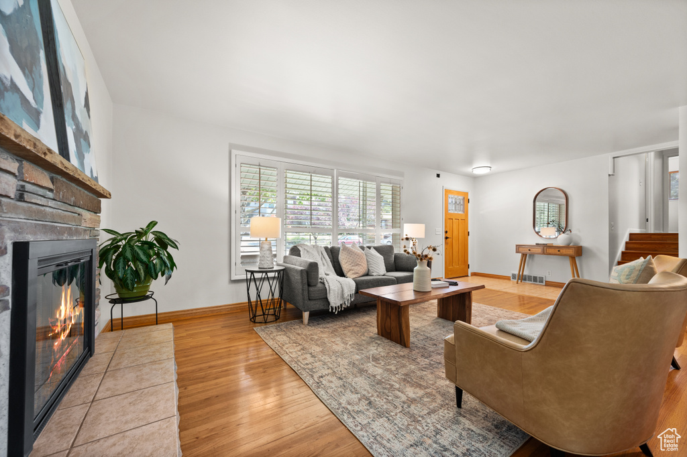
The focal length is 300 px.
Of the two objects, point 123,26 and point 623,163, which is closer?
point 123,26

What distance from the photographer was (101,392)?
143cm

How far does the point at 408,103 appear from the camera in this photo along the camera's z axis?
10.8ft

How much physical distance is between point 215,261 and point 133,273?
1.40 metres

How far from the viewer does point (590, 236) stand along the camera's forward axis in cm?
554

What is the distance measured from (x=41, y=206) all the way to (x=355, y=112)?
2988mm

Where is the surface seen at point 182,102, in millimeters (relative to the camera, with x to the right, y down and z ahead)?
(-1756, -1369, 3295)

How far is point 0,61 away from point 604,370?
2337 millimetres

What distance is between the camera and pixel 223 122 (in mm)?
3852

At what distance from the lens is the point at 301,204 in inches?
182

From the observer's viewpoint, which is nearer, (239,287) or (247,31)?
(247,31)

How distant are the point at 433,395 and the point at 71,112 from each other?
2.74m

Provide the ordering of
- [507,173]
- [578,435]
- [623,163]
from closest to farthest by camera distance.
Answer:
1. [578,435]
2. [623,163]
3. [507,173]

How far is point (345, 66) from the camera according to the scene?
99.9 inches

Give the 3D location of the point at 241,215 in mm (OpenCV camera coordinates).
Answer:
(-1384, -177, 4098)

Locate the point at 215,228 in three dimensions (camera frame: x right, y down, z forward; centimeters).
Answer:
(-166, 0, 392)

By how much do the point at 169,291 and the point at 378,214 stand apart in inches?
139

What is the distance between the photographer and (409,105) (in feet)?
11.0

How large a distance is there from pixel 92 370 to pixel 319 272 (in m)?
2.35

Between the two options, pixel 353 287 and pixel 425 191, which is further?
pixel 425 191

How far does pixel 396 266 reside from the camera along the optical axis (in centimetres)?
499

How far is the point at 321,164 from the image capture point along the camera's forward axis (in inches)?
192

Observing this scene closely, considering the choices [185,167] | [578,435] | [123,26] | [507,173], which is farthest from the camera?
[507,173]
